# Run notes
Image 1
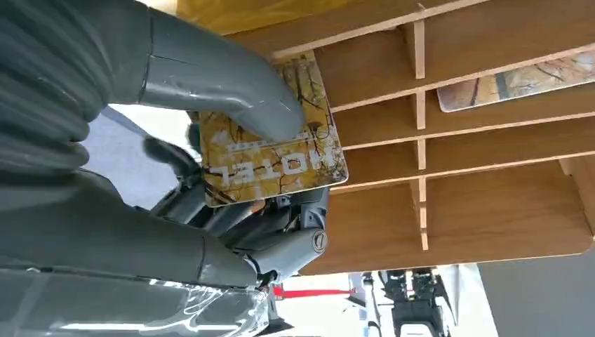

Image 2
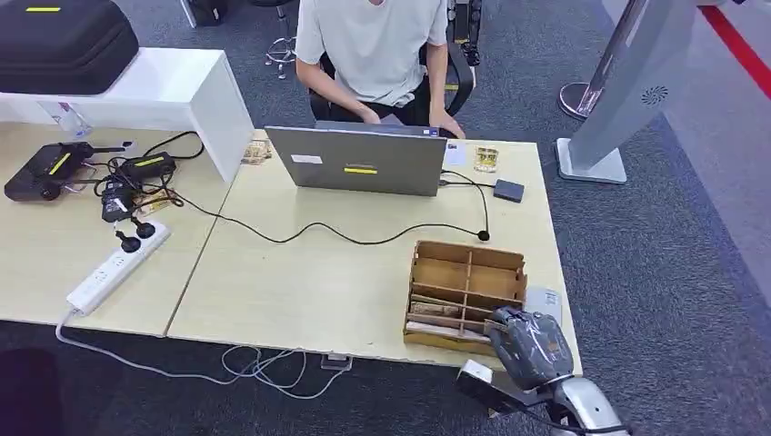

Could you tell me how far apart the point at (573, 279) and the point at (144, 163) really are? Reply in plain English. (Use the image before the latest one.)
Estimated: 228.8 cm.
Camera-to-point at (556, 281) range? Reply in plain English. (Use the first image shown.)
It's about 32.4 cm away.
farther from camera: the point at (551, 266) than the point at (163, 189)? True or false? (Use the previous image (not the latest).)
False
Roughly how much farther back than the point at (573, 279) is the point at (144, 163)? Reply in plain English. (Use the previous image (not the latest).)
181.8 cm, approximately.
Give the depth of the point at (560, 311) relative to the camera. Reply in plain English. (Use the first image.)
The depth is 31.0 cm.
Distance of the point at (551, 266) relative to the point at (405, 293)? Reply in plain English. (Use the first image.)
It comes to 186.2 cm.
